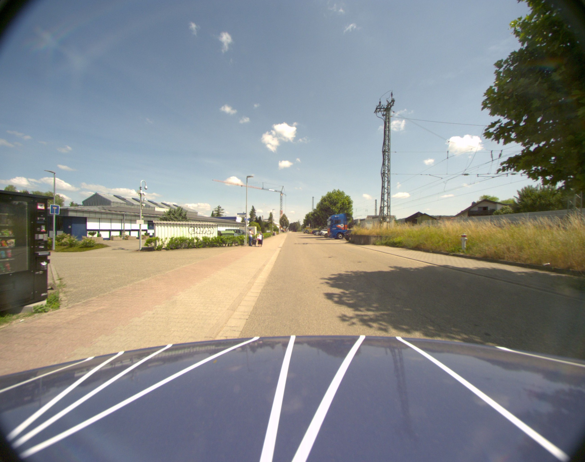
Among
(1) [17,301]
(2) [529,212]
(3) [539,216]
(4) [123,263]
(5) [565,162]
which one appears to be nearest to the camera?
(1) [17,301]

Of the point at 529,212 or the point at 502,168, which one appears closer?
the point at 502,168

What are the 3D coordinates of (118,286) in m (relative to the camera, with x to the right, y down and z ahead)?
(-4.83, 1.46, 5.67)

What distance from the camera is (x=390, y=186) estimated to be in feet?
67.1

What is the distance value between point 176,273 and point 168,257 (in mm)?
6028

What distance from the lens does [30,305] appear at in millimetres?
3549

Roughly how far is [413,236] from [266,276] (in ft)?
44.2

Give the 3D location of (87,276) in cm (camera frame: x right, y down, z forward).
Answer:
(-697, 146, 696)

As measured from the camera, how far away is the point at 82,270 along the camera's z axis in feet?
26.7

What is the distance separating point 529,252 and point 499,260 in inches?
35.3

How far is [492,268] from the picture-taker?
825 cm

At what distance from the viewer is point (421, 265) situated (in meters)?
9.23

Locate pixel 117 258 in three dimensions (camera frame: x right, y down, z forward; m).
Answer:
(-10.87, 1.54, 12.64)

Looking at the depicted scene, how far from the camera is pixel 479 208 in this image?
5336 centimetres

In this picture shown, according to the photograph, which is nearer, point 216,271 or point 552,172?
point 552,172

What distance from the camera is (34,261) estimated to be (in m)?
3.57

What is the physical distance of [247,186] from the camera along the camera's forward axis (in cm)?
1866

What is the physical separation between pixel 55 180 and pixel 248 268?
66.4 ft

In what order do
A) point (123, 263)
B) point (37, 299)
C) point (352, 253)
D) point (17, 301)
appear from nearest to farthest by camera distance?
point (17, 301), point (37, 299), point (123, 263), point (352, 253)

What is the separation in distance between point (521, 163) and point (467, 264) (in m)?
5.00

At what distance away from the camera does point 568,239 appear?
24.9ft

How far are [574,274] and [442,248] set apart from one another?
18.7 ft

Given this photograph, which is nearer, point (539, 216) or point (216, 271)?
point (216, 271)
